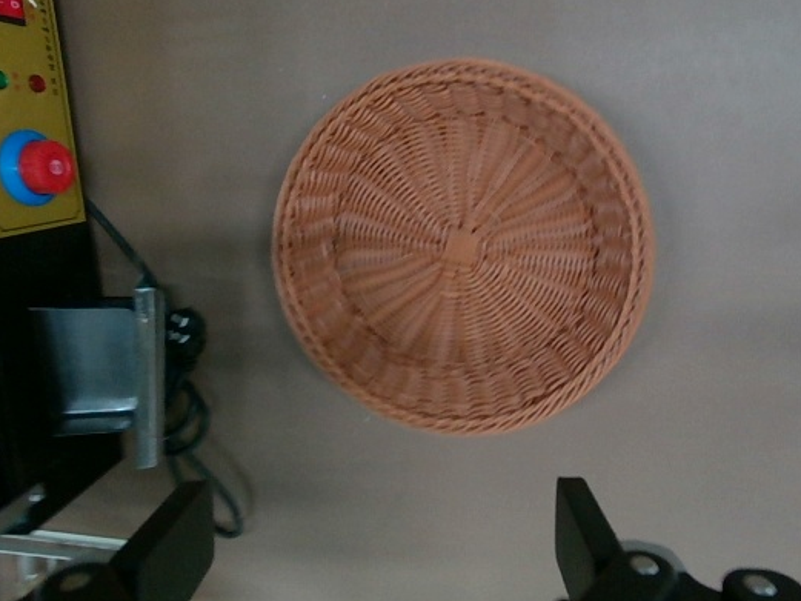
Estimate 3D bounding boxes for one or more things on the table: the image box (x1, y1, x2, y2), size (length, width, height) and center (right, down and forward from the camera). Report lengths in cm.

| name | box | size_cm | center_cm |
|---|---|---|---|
| brown wicker basket | [274, 60, 653, 435] | [28.1, 28.0, 5.8] | [5.0, -4.1, 47.8] |

